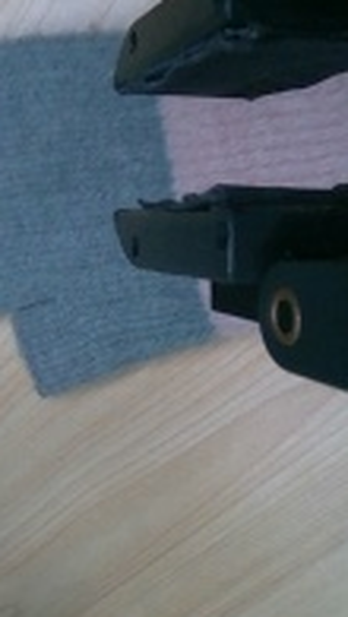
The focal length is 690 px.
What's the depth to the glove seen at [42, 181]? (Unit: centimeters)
Approx. 19.6 centimetres.

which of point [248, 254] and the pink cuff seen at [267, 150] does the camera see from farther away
The pink cuff seen at [267, 150].

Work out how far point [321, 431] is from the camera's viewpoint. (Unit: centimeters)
Approx. 20.3 centimetres.

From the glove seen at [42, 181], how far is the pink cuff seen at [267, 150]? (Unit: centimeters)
Approx. 6.7 centimetres.

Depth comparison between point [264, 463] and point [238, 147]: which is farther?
Point [264, 463].

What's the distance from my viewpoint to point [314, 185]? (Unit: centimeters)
Approx. 16.8 centimetres.

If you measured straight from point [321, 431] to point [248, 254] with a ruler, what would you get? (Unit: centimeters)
Approx. 13.6 centimetres.

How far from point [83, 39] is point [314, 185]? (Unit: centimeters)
Approx. 7.6 centimetres.

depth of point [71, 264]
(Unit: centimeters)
Approx. 20.2 centimetres.

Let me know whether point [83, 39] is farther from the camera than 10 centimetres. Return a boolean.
True

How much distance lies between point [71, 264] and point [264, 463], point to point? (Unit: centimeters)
Approx. 8.1 centimetres.

